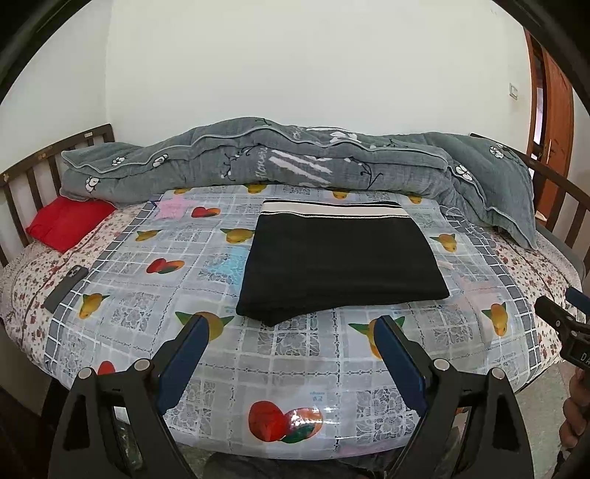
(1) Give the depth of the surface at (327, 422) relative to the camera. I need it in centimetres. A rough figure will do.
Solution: 20 centimetres
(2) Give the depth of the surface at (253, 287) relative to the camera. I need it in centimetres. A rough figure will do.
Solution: 32 centimetres
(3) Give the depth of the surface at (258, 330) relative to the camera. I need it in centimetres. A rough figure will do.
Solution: 29 centimetres
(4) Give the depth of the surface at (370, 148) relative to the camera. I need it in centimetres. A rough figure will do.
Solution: 59 centimetres
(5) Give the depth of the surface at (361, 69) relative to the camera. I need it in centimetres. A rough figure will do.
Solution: 63 centimetres
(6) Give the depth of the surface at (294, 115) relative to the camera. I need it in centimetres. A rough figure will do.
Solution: 78 centimetres
